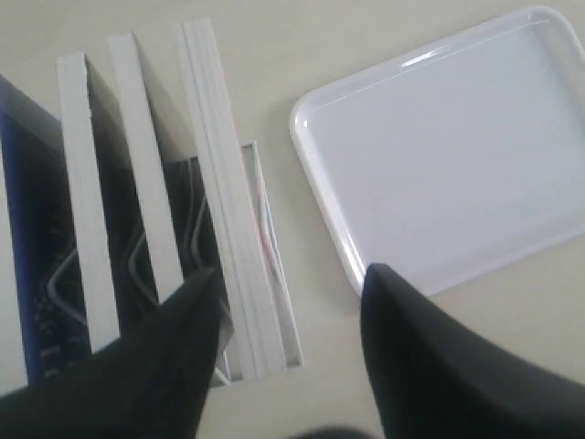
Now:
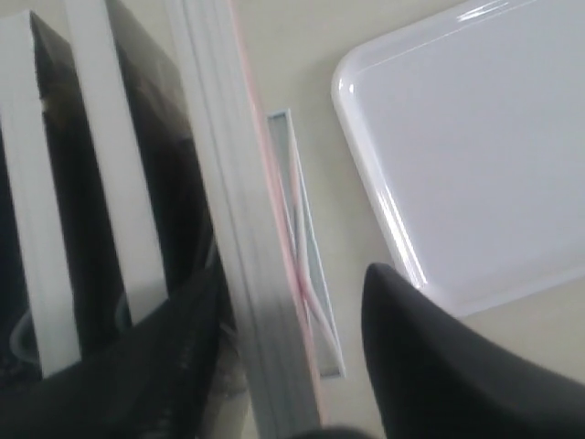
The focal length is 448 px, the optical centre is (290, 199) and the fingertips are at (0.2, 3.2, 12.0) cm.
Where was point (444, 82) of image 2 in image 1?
[380, 120]
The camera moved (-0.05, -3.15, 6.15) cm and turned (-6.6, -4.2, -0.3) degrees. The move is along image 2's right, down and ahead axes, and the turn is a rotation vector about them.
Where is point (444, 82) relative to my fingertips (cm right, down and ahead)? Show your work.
Match in image 1: (380, 120)
Lens distortion: small
With the camera's turn undone = (380, 120) rotated by (6.6, 4.2, 0.3) degrees = (418, 64)
Shift in x = 418 - 444 = -26 px
Pixels from centre = 418 - 290 = 128 px
Depth = (focal length × move right - pixels from centre × move ahead) / shift = (448 × (-0.05) - 128 × 6.15) / (-26) = (-22.4 - 787.2) / (-26) = -809.6 / (-26) = 31.1 cm
Right of the camera ≈ 10.6 cm
Down from the camera ≈ -8.0 cm
From the fingertips = (right, down, depth) - fingertips = (10.6, -8.0, 31.1) - (0.2, 3.2, 12.0) = (10.4, -11.2, 19.1) cm
If I closed now, would that point be between the fingertips? no
